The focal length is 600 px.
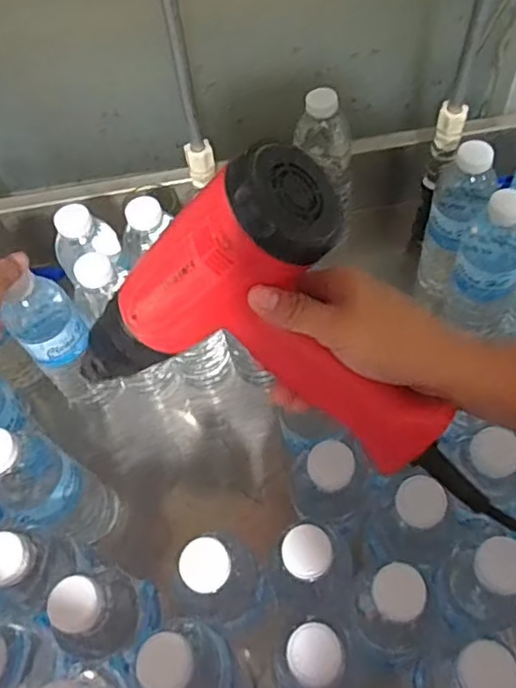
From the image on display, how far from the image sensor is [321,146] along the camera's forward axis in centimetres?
60.2

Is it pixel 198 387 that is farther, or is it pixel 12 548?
pixel 198 387

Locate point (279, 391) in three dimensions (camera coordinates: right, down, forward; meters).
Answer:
(0.014, 0.029, 0.371)

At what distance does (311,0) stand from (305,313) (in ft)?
1.563

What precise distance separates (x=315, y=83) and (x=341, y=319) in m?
0.490

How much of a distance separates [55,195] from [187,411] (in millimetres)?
298

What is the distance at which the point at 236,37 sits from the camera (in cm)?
65.5

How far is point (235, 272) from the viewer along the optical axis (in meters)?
0.319

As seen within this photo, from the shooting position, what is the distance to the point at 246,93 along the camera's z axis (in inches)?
27.43

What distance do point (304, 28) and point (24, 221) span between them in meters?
0.393

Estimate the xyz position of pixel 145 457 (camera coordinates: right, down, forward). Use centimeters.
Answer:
(-12.6, 12.6, 68.2)

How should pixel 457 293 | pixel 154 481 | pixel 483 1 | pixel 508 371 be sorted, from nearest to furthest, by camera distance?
pixel 508 371, pixel 483 1, pixel 457 293, pixel 154 481

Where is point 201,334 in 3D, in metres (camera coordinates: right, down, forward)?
(-0.036, -0.007, 0.381)

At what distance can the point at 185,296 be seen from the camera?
347mm

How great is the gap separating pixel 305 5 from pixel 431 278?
329 mm

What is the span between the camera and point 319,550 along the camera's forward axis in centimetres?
37.9

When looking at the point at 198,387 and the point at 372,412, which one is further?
the point at 198,387

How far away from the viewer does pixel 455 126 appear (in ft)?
1.860

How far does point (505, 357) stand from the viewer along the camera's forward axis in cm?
30.3

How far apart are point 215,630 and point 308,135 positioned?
45.6 centimetres

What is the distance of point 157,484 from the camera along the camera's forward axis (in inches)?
26.80

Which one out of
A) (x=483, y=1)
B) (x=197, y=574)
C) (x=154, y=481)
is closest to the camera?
(x=197, y=574)

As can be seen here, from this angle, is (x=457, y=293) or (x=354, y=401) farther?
(x=457, y=293)
